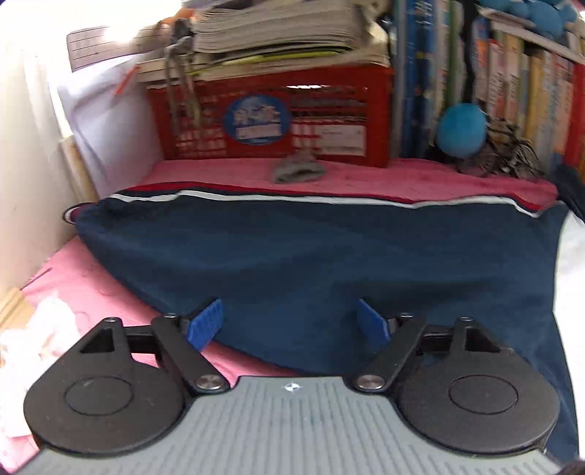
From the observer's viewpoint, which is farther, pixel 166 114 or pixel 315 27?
pixel 166 114

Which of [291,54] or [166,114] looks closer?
[291,54]

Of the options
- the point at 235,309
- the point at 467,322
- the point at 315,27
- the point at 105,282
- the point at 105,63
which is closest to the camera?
the point at 467,322

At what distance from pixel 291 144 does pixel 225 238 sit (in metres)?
0.201

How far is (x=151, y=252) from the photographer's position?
7.77 inches

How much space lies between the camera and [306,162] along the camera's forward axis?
335 millimetres

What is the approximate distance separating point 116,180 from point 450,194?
444 mm

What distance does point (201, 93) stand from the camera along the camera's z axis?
347 millimetres

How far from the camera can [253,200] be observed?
270 millimetres

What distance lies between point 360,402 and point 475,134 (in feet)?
1.149

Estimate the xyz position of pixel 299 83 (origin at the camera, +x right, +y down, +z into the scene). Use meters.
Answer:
(0.010, -0.195, 0.313)

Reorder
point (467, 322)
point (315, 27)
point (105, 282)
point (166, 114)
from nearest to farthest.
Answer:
point (467, 322), point (105, 282), point (315, 27), point (166, 114)

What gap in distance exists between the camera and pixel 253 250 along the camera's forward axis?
0.202 meters

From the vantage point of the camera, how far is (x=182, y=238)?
220 mm

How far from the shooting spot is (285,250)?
199mm

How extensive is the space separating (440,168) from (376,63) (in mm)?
176

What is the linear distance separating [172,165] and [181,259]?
26.4 centimetres

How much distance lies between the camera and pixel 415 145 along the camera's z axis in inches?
13.17

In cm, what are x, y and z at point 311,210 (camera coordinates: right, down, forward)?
(1.8, -2.3, 25.0)

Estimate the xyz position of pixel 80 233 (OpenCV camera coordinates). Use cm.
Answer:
(-21.1, -0.2, 21.3)

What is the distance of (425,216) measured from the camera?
224 millimetres

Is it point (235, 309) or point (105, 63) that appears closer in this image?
point (235, 309)
